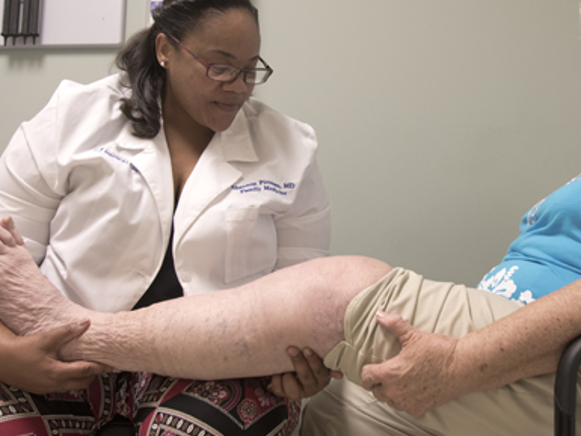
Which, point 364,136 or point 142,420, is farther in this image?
point 364,136

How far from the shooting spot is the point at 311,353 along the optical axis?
1013mm

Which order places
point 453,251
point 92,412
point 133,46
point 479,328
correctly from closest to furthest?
point 479,328 → point 92,412 → point 133,46 → point 453,251

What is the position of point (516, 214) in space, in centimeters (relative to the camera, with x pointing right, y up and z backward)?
(72, 1, -192)

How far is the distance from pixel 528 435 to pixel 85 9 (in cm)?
184

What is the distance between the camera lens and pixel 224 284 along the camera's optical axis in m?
1.32

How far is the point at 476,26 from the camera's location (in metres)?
1.96

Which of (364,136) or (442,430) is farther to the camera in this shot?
(364,136)

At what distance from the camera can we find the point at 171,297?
1.31 metres

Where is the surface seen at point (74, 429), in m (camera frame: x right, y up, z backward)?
(-0.38, -0.37, -1.14)

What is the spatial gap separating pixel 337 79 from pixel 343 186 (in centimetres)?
35

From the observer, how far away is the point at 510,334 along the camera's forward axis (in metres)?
0.87

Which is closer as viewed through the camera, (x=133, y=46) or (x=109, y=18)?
(x=133, y=46)

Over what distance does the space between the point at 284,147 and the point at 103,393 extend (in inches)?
25.4

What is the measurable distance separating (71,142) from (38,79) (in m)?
0.90

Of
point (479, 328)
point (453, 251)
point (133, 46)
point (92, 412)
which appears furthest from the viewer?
point (453, 251)

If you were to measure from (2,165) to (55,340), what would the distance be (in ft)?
1.50

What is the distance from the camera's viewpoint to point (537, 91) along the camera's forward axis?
193cm

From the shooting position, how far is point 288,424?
1.16 metres

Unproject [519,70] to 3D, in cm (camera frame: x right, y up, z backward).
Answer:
(74, 48, -194)

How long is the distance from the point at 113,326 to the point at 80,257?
10.1 inches

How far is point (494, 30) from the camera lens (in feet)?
6.43

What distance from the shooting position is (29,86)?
2.11 meters
